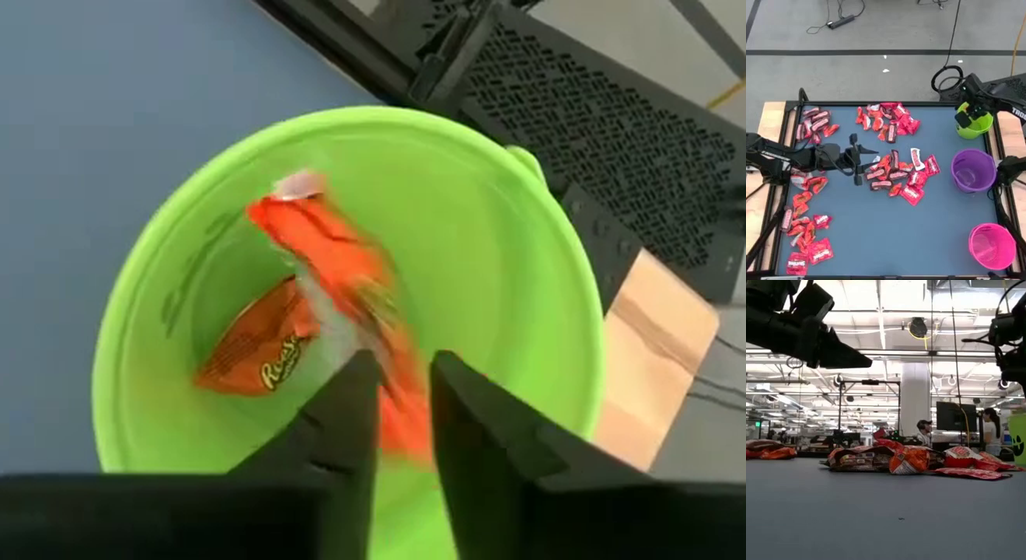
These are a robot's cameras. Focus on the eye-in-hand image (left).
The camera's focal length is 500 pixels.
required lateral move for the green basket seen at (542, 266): right
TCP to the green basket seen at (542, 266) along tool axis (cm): 5.7
